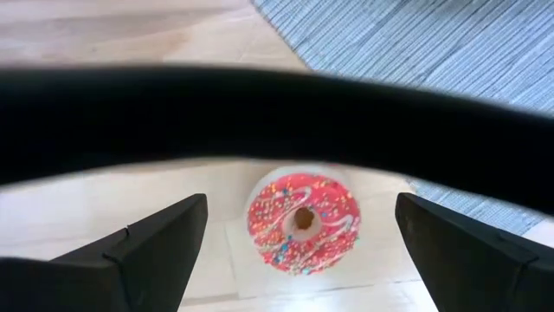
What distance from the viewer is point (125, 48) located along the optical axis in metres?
0.114

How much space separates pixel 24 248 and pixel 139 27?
0.124m

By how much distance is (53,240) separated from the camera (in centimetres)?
13.8

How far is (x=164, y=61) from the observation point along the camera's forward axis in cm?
11.6

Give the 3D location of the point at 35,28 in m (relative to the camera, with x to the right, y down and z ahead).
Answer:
(-0.097, -0.052, 0.111)

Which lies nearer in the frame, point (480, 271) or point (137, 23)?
point (480, 271)

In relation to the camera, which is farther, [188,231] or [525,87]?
[525,87]

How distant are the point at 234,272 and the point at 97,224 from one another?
0.072 m

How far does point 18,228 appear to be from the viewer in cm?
13.5

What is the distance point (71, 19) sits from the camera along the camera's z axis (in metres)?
0.110

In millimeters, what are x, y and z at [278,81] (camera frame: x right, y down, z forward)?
(0, -33, 120)

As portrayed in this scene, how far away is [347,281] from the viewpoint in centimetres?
15.1

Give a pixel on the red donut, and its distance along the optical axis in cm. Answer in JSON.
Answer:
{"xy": [302, 222], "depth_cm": 12.4}

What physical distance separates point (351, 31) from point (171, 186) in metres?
0.105

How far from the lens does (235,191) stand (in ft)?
0.440

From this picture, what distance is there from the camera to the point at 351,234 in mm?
119

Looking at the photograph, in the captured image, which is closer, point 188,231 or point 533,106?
point 188,231

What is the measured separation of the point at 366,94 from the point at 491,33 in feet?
0.185
